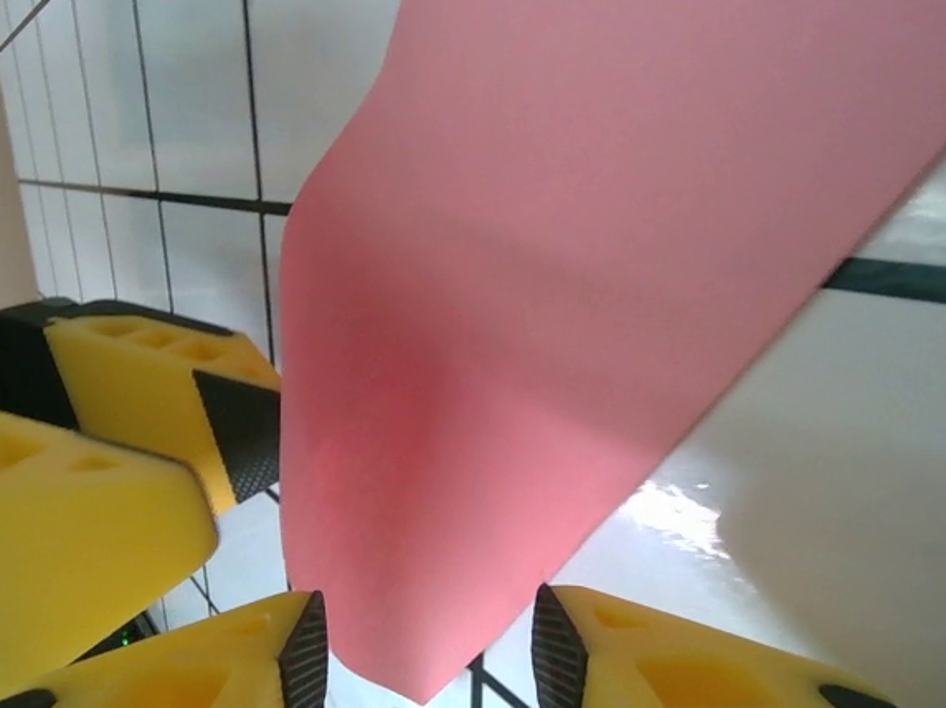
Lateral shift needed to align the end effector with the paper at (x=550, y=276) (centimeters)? Right: 2.1 centimeters
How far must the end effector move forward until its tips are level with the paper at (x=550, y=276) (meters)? Approx. 0.040 meters
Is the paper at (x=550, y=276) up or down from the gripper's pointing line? Up
